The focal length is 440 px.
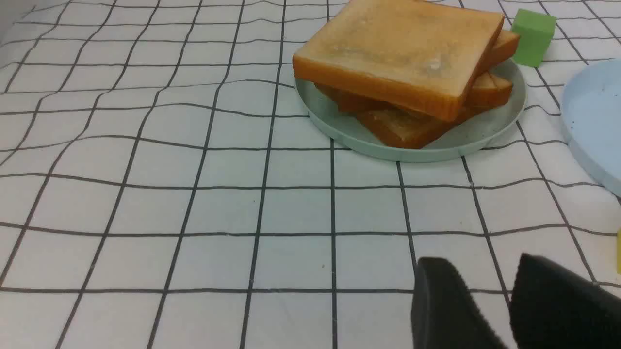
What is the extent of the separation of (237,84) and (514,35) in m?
0.227

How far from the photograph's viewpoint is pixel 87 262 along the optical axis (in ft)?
0.857

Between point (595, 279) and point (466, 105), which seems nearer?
point (595, 279)

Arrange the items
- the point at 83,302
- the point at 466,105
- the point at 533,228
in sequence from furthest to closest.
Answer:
the point at 466,105
the point at 533,228
the point at 83,302

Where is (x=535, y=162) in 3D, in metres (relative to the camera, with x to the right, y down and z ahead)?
(0.158, -0.013, 0.314)

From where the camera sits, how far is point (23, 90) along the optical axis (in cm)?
38.2

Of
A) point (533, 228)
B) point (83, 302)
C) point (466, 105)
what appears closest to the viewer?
point (83, 302)

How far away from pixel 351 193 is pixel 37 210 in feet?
0.679

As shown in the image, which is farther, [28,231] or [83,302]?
[28,231]

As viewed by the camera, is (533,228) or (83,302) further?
(533,228)

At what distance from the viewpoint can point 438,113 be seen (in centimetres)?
28.6

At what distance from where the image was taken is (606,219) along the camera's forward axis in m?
0.279

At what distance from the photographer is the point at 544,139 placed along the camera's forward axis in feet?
1.083

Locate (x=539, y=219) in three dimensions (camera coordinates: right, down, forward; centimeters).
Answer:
(14.3, 2.5, 27.9)

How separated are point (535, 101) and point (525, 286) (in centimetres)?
30.4

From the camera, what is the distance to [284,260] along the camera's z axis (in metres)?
0.261

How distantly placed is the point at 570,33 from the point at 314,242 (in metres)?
0.364

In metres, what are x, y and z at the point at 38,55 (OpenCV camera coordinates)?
(-0.264, -0.120, 0.421)

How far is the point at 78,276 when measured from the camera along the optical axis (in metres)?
0.255

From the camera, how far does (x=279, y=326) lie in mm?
233

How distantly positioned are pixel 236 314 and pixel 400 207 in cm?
12.4

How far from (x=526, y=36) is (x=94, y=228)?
37.5 centimetres

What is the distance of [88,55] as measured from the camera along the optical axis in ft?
1.378
